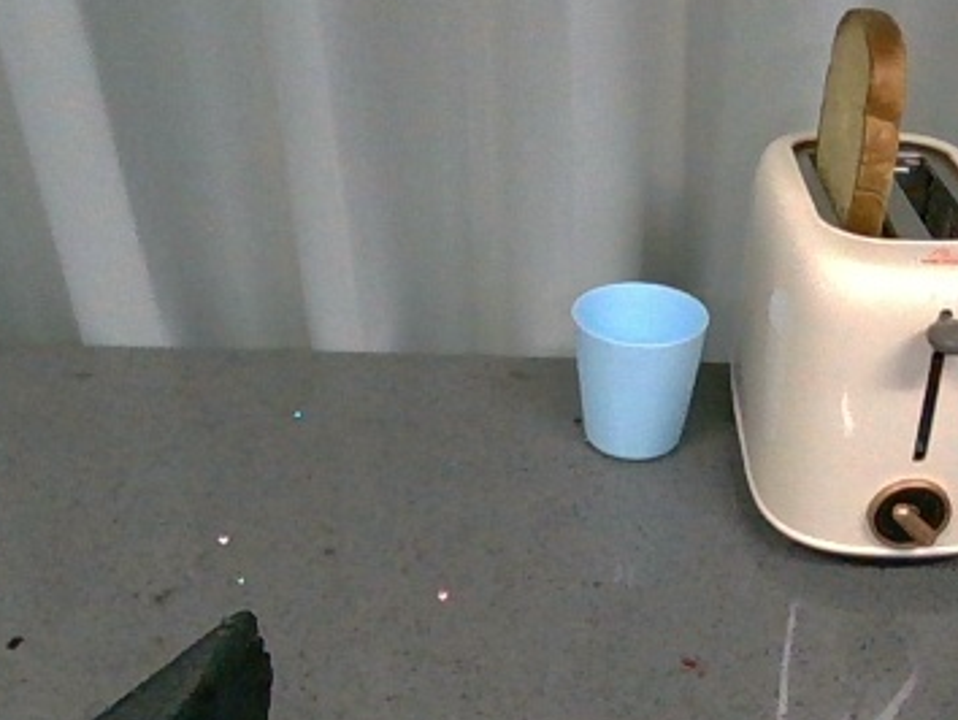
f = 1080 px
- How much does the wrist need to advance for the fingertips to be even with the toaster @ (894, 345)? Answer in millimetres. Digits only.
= 357
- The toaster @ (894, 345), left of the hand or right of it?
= right
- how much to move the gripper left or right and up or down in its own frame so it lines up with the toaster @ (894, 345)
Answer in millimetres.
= 117 to the right, 139 down
